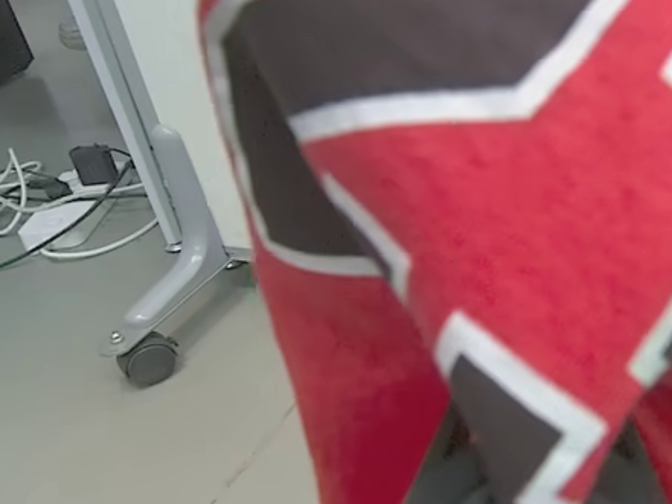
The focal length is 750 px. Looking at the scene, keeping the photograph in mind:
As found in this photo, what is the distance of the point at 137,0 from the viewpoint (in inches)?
34.51

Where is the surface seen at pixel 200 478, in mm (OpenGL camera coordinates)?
(-133, -228, -794)

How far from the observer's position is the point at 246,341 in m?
0.974

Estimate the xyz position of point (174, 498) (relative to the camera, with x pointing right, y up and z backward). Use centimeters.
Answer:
(-15.5, -24.3, -78.2)

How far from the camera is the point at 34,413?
95.6 cm

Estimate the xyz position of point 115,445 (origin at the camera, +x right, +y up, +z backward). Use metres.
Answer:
(-0.231, -0.209, -0.873)

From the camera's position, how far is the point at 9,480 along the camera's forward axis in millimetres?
867

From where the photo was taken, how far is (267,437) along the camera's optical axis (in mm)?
818

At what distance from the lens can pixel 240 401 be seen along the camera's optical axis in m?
0.881

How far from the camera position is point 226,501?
75.9 centimetres

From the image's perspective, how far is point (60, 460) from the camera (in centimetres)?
87.1

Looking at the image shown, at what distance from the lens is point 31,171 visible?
1568mm
